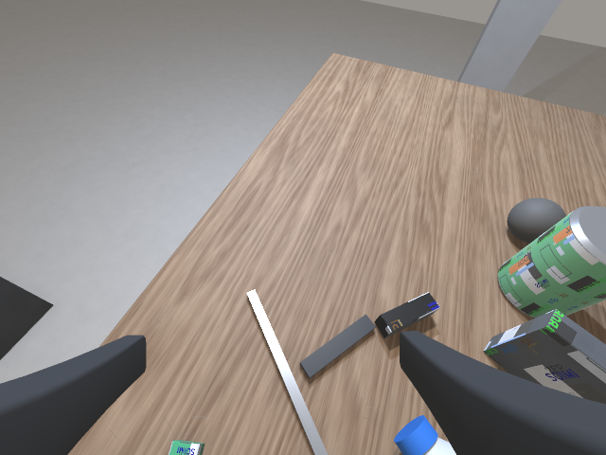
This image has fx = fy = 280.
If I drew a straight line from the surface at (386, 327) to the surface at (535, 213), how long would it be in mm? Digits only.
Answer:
230
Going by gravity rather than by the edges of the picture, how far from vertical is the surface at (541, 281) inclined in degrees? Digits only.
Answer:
0
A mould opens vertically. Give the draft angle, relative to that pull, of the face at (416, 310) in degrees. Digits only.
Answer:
90
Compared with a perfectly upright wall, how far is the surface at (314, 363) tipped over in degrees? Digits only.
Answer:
90
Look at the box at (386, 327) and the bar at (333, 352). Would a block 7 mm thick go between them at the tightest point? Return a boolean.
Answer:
False
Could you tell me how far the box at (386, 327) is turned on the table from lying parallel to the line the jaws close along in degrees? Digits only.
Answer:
23
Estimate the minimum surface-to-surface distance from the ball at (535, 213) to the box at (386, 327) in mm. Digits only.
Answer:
157
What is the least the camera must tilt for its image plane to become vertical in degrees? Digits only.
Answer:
54
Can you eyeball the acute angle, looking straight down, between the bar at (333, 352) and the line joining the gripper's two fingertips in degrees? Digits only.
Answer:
33
